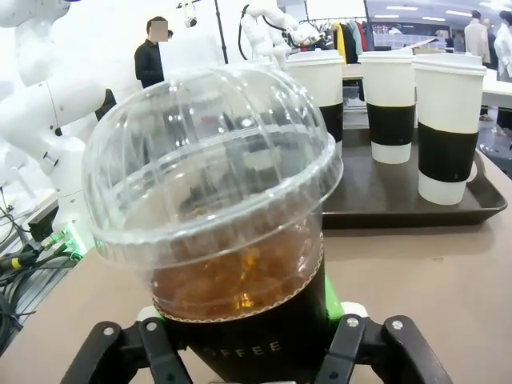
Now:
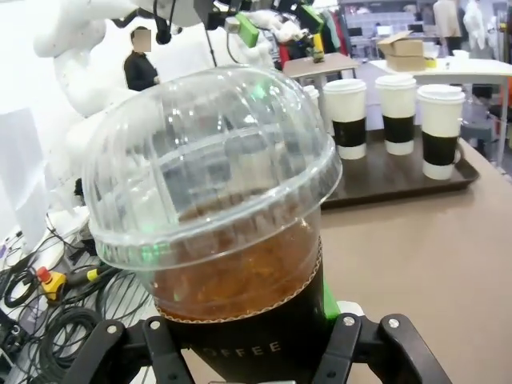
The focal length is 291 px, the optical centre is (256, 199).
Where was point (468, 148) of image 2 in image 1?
[489, 166]
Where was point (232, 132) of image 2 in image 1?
moved
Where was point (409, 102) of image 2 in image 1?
[406, 86]
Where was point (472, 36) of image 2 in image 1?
[502, 62]
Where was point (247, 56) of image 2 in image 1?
[258, 54]
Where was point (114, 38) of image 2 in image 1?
[129, 25]
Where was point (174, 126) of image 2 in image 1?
moved
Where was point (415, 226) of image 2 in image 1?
[382, 279]
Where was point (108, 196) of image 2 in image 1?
moved
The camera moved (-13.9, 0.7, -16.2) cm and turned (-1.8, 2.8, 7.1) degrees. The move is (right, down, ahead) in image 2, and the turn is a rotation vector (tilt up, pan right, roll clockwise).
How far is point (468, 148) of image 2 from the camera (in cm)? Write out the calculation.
Match in image 1: (489, 166)
Lens distortion: too large to triangulate
Depth by eye ~ 54.7 cm
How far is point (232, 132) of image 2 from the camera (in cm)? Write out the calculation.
Match in image 1: it moved, so can't triangulate
Depth by eye ~ 7.7 cm
